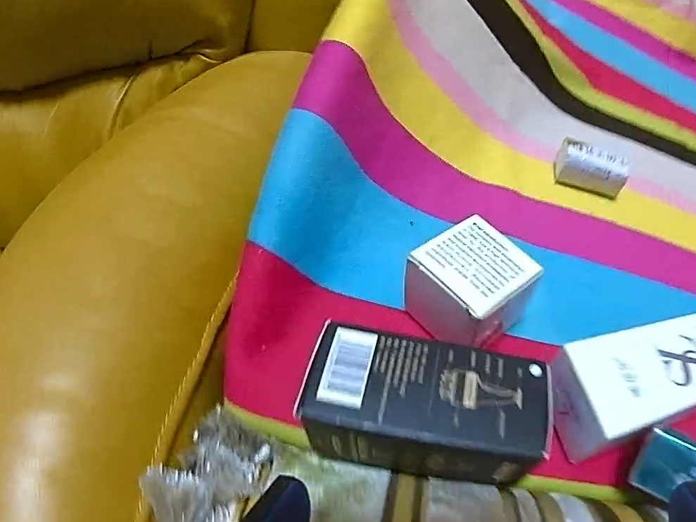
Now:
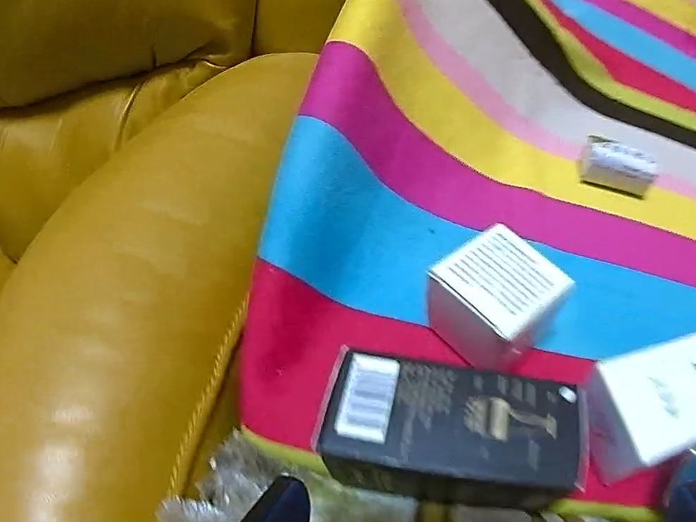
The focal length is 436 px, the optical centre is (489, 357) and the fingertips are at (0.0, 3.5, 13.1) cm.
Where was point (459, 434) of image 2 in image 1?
[432, 402]
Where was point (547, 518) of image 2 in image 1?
[516, 493]
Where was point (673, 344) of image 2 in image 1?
[638, 331]
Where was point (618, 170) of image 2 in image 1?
[591, 171]
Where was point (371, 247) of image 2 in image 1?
[355, 236]
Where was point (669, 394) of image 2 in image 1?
[633, 376]
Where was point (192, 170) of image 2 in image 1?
[185, 159]
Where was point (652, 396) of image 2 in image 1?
[616, 377]
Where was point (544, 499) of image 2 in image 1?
[512, 470]
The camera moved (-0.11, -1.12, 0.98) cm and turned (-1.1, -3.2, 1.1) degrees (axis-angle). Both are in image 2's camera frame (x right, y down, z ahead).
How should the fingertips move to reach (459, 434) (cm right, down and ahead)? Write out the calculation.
Match in image 1: (432, 402)
Lens distortion: small
Corrected for the turn = (432, 402) rotated by (1.1, 3.2, -1.1) degrees = (457, 394)
Disparity in y = 394 - 434 = -40 px
Pixels from centre = 394 - 357 = 37 px
Depth = (focal length * move down - pixels from centre * move ahead) / disparity = (436 * (-1.12) - 37 * 0.98) / (-40) = (-488.32 - 36.26) / (-40) = -524.58 / (-40) = 13.1 cm
Right of the camera = (x - centre x) * depth / focal length = (459 - 489) * 13.1 / 436 = -0.9 cm
Down from the camera = (y - centre y) * depth / focal length = (434 - 357) * 13.1 / 436 = 2.3 cm
From the fingertips = (right, down, depth) - fingertips = (-0.9, 2.3, 13.1) - (0.0, 3.5, 13.1) = (-0.9, -1.2, 0.0) cm
Between the fingers? maybe
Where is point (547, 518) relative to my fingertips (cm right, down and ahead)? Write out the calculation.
Match in image 1: (516, 493)
Lens distortion: too large to triangulate
Depth ≈ 15.6 cm
Right of the camera ≈ 2.2 cm
Down from the camera ≈ 6.1 cm
From the fingertips = (right, down, depth) - fingertips = (2.2, 6.1, 15.6) - (0.0, 3.5, 13.1) = (2.2, 2.6, 2.5) cm
Between the fingers? no
